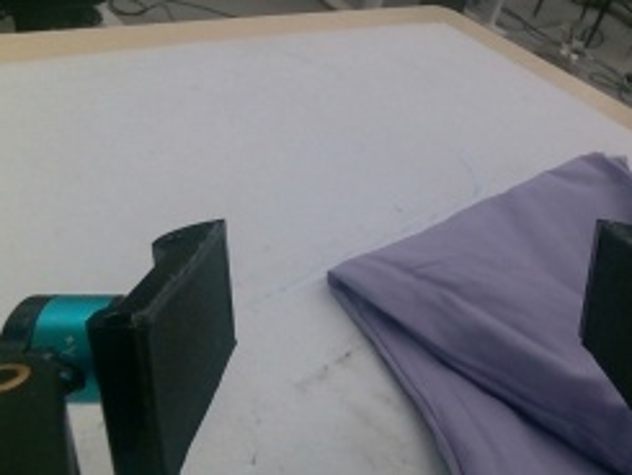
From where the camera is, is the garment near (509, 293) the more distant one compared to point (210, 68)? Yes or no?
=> No
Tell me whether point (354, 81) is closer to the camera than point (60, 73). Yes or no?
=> No
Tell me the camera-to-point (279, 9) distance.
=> 226.3 cm
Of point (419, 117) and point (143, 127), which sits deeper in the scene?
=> Point (419, 117)
